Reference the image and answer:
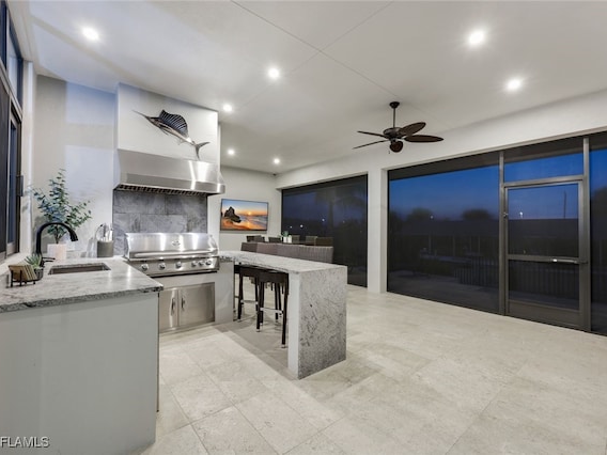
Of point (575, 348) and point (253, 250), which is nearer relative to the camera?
point (575, 348)

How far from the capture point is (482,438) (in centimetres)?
164

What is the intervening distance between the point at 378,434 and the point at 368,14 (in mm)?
3026

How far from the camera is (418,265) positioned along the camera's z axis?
534 centimetres

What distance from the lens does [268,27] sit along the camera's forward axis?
243 cm

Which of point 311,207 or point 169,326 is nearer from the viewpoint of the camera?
point 169,326

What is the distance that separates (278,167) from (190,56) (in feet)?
15.7

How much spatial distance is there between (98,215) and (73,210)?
0.33 m

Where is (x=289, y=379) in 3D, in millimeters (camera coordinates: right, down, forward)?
(-111, 1262, 2328)

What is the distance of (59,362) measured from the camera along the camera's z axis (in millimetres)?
1403

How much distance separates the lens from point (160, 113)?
3710 millimetres

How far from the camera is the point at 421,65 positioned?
9.38ft

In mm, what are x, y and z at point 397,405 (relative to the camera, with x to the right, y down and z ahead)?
(676, 1275, 1971)

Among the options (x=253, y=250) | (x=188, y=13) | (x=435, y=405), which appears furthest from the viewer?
(x=253, y=250)

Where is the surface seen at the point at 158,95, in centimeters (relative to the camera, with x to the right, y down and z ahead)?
(-186, -171, 372)

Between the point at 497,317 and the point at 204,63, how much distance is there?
5107mm

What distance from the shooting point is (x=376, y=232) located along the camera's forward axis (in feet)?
18.9

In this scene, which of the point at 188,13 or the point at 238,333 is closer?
the point at 188,13

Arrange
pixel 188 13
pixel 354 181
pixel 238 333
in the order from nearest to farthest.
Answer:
1. pixel 188 13
2. pixel 238 333
3. pixel 354 181

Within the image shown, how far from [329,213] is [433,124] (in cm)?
338

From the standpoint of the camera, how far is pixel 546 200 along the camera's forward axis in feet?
12.4

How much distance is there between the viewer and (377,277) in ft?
18.7

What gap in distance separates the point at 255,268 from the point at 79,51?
9.29 ft
